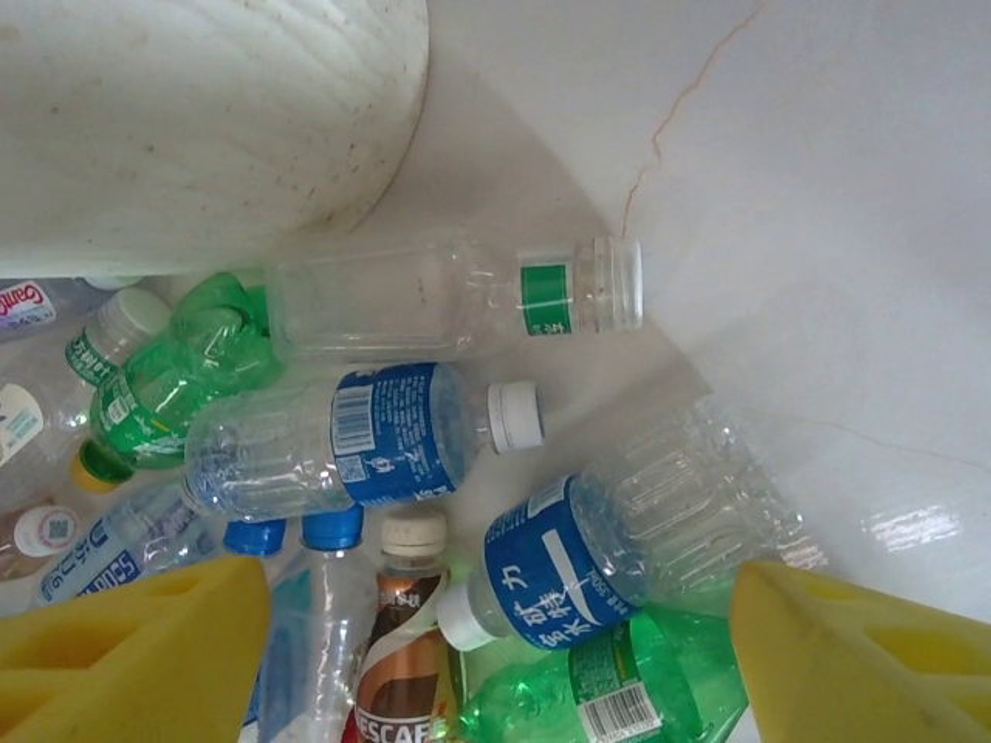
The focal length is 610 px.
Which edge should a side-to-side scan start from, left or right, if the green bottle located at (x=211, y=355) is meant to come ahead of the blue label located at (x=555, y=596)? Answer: left
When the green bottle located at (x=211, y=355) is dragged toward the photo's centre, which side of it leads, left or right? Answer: right
